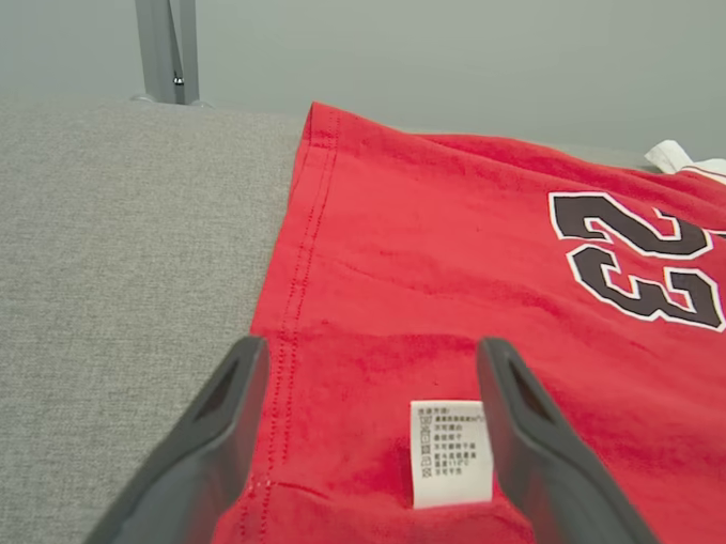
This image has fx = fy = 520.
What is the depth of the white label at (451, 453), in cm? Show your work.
Physical size ≈ 3.0 cm
Edges: (448, 401), (454, 505)
Apparent size = √((454 − 448)² + (505 − 401)²) = 104 px
Depth = focal length × physical size ÷ apparent size = 520 × 3.0 ÷ 104 = 15.0 cm
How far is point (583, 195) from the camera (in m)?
0.289
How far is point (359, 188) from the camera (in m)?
0.283
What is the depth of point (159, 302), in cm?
20.3
